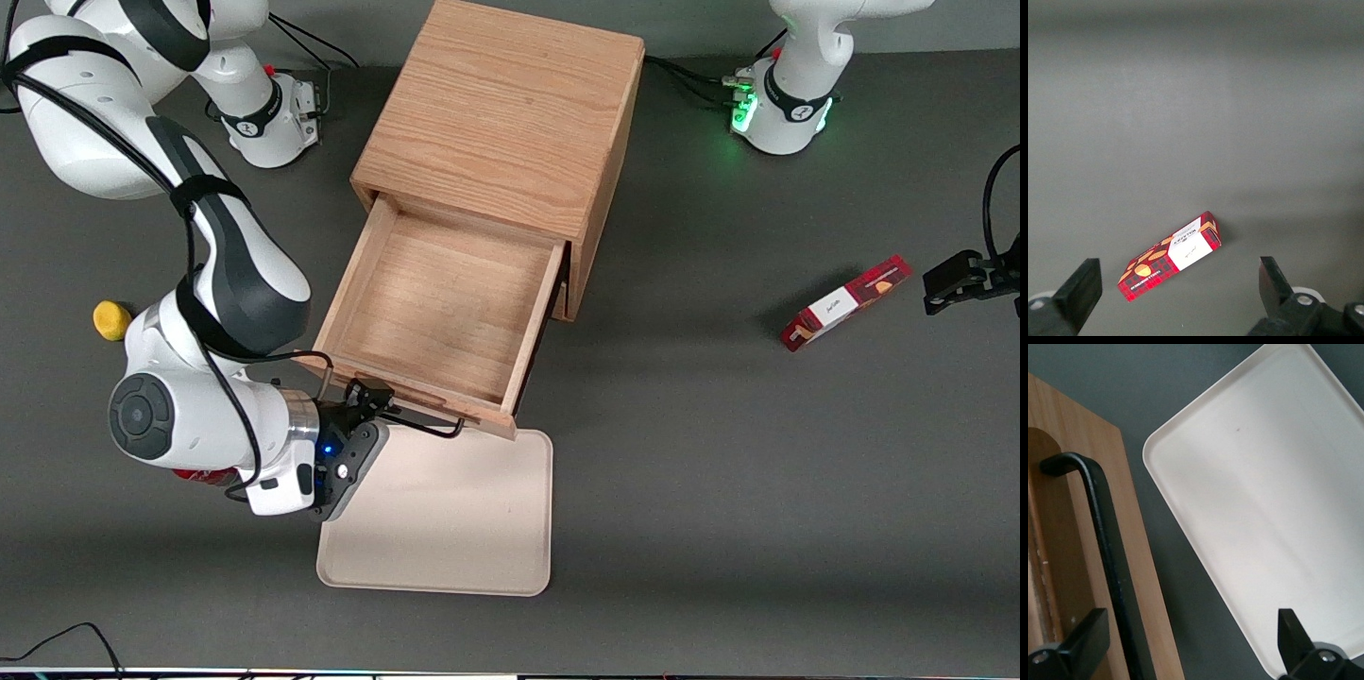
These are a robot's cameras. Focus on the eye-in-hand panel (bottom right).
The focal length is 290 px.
How far off is the spot at (1043,594) from whoever took this picture? [millimetres] Number only.
Answer:
139
Would you say the spot at (1033,592) lies more than 300mm from where the camera is?
Answer:
no
Say the depth of the spot at (1047,520). [millimetres] Number only.
Answer:
151
